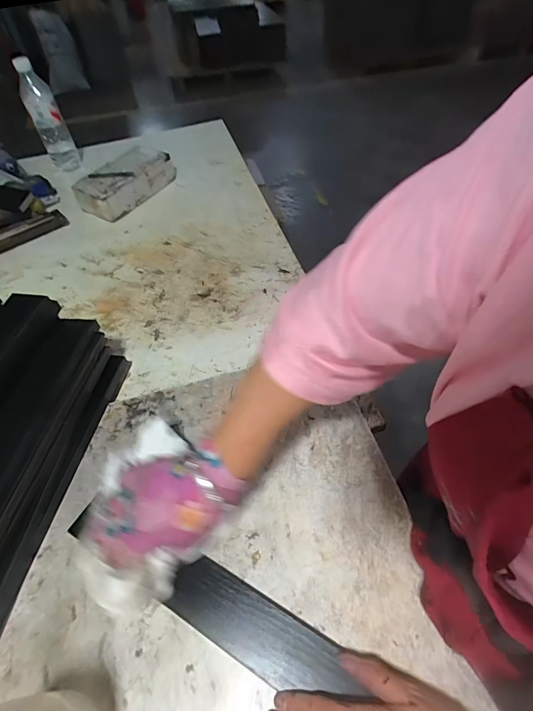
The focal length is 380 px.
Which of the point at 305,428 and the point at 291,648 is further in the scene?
the point at 305,428

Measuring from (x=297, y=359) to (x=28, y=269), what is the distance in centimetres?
67.2

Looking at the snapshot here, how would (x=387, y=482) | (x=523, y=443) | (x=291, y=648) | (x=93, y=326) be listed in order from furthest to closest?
(x=93, y=326), (x=387, y=482), (x=291, y=648), (x=523, y=443)

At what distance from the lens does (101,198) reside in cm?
79.5

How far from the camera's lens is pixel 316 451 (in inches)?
17.75

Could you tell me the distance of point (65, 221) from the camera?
0.830 meters

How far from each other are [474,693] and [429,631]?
1.93 inches

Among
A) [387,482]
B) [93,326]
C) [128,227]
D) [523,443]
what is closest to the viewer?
[523,443]

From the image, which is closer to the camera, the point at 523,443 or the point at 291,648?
the point at 523,443

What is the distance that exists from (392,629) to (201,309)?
1.626ft

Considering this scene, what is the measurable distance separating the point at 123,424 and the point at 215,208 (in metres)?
0.508

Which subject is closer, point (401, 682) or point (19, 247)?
point (401, 682)

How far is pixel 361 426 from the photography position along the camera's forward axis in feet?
1.543

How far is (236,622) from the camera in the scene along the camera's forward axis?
347mm

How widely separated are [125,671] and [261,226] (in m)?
0.717

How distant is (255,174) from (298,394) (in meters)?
2.026

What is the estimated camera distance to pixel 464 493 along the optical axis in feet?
0.743

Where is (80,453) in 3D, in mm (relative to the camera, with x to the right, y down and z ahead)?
(-228, 120, 465)

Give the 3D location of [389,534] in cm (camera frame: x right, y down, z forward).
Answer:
(12.6, 18.3, 39.0)

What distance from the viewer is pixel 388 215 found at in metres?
0.261

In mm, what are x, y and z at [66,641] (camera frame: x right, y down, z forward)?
(-186, 266, 353)

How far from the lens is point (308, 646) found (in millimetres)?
335

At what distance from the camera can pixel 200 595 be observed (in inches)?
14.08
